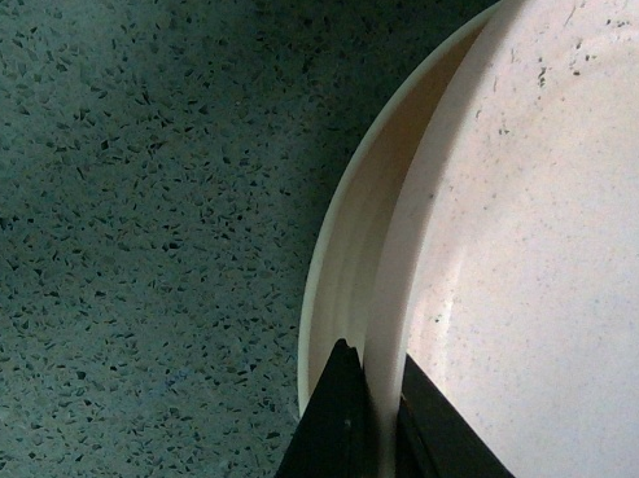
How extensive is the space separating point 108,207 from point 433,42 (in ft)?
0.368

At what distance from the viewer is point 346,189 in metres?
0.135

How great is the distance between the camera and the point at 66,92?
0.143 meters

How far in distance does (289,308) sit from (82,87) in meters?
0.089

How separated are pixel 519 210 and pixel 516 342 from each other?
0.032 m

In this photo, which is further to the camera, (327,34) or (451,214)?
(327,34)

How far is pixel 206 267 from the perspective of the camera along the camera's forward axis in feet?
0.519

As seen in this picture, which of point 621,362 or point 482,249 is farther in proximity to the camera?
point 621,362

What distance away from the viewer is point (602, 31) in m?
0.119

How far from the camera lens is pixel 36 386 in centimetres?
15.1

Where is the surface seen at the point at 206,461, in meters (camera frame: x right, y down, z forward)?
(-0.037, 0.073, 0.166)

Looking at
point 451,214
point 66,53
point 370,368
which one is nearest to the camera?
point 370,368

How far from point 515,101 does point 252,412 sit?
121 millimetres

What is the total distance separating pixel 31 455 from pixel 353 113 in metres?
0.143

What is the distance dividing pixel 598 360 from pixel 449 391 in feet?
0.163

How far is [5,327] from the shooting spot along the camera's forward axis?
147mm

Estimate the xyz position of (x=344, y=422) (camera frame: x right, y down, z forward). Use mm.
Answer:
(4, 27, 74)

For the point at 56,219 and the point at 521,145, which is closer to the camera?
the point at 521,145

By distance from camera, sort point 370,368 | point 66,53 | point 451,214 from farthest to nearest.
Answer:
point 66,53
point 451,214
point 370,368

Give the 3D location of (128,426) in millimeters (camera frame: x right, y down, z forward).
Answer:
(-59, 59, 159)

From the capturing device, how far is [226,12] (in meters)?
0.150

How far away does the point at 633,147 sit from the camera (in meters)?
0.133

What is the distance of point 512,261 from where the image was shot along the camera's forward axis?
121mm
